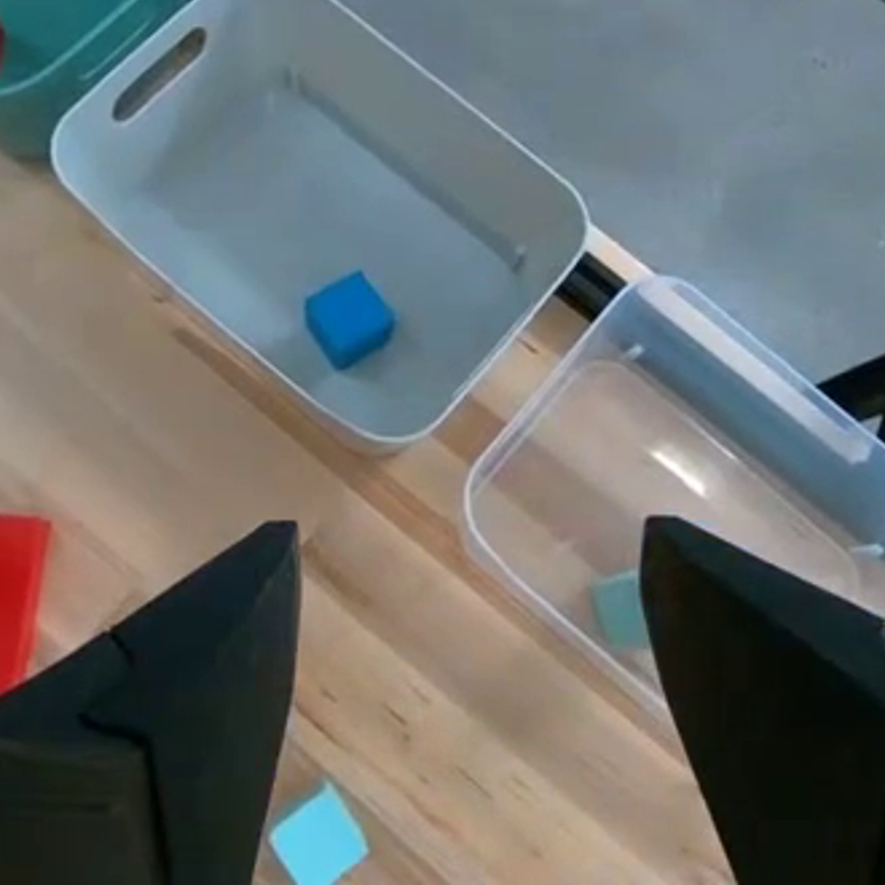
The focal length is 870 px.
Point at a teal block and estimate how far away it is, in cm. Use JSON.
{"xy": [618, 607], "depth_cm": 40.7}
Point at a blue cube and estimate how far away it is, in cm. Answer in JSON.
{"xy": [349, 320], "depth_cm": 39.6}
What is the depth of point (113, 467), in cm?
40.1
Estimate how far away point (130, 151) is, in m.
0.415
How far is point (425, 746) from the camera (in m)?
0.384
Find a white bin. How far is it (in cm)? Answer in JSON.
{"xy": [272, 156], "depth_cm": 44.8}
